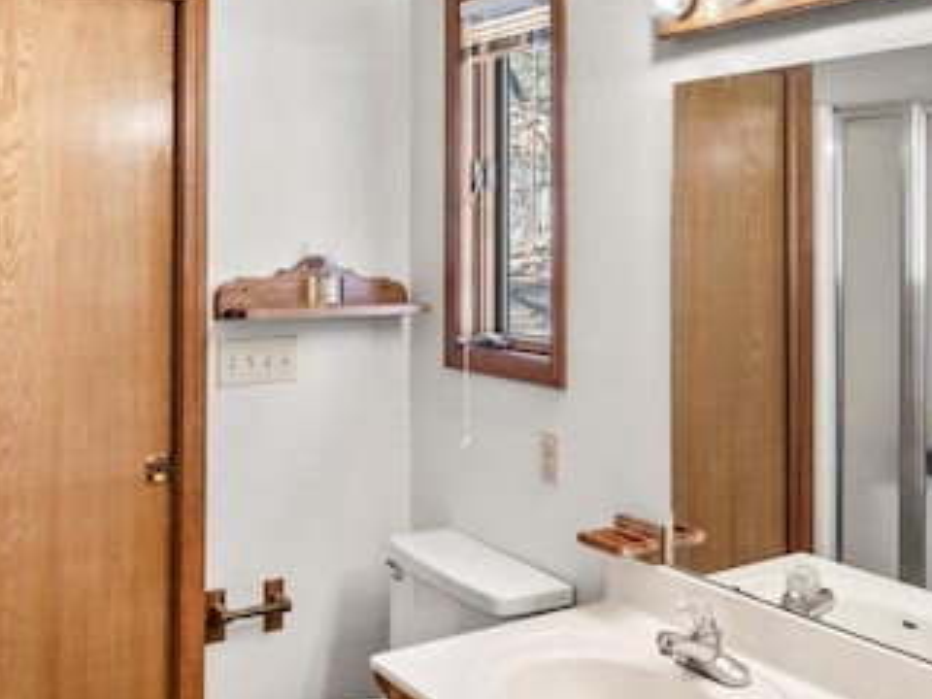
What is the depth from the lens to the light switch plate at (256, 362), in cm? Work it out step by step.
Edge pixels: (215, 364), (297, 358)
Actual size parallel to the image plane ≈ 18.7 cm
Apparent size = √((297 - 215)² + (364 - 358)²) = 82 px
Focal length ≈ 1100 px
Distance from the camera = focal length · actual size / apparent size = 1100 · 18.7 / 82 = 250.9 cm
